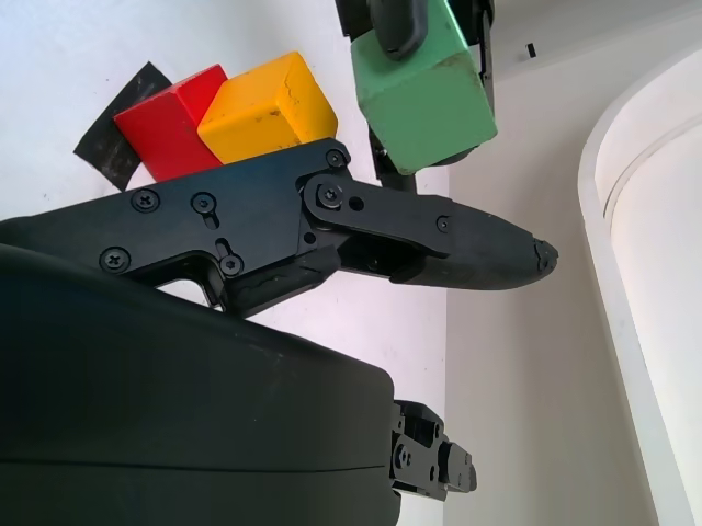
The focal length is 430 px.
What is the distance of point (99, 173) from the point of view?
8.33 inches

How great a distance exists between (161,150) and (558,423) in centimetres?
87.7

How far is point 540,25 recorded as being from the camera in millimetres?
1295

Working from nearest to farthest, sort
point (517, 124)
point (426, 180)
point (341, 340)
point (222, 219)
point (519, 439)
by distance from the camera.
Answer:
point (222, 219)
point (341, 340)
point (426, 180)
point (519, 439)
point (517, 124)

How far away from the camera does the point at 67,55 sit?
0.205m

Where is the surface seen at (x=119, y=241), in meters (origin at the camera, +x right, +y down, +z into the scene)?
(-0.040, -0.004, 0.070)

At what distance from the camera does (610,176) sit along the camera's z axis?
3.263 ft

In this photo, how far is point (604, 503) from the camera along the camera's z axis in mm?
749

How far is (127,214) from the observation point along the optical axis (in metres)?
0.072

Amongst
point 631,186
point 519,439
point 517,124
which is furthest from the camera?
point 517,124

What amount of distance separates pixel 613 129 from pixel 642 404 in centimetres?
59.2

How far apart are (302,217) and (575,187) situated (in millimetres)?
1104

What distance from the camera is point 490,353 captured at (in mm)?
972

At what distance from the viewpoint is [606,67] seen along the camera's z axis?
3.831 ft

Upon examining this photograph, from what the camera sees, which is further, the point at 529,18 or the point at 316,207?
the point at 529,18

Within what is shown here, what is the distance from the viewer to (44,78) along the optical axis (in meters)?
0.194

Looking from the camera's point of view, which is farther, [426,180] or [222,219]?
[426,180]

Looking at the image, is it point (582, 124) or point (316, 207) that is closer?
point (316, 207)

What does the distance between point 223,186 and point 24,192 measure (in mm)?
153

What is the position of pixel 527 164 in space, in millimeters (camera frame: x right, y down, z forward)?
(439, -261, 1128)

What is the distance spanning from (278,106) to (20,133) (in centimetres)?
11.0

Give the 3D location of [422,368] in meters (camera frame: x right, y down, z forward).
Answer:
(0.090, 0.150, 0.617)

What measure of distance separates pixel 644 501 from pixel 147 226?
0.929 m
